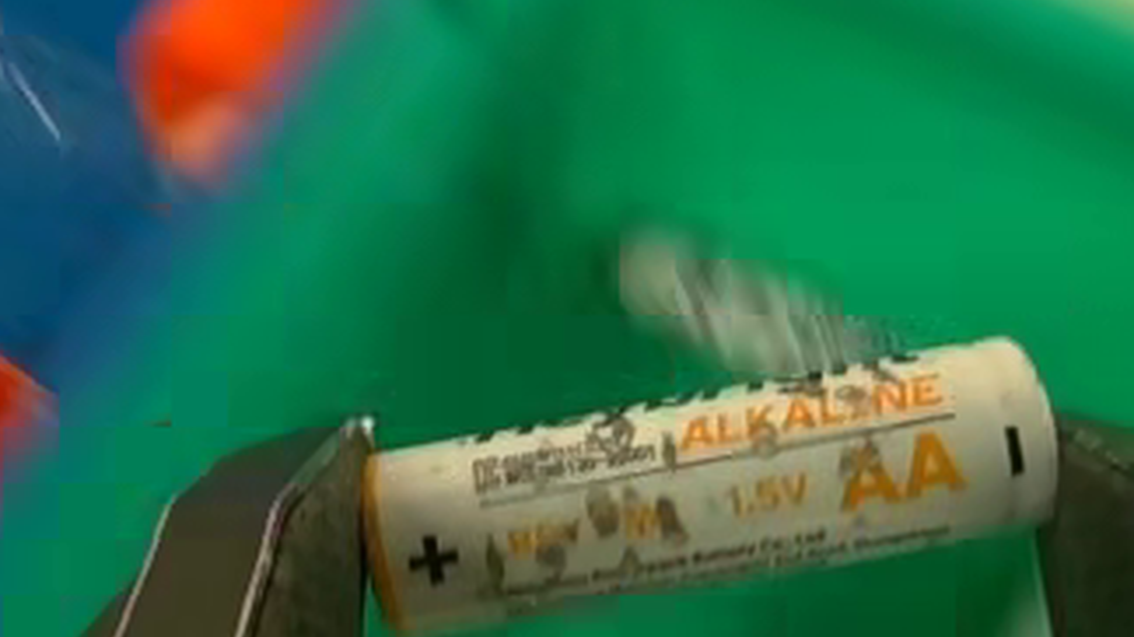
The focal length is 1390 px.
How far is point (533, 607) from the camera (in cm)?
9.5
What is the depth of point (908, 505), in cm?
9.3
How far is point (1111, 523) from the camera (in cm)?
8.6
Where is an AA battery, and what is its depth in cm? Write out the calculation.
Location: (708, 488)
Endpoints: (367, 552), (1056, 425)
Apparent span = sqrt((1056 - 367)**2 + (552 - 425)**2) = 701 px
Physical span ~ 4.8 cm
Distance from the camera = focal length * physical span / apparent span = 1390 * 4.8 / 701 = 9.5 cm
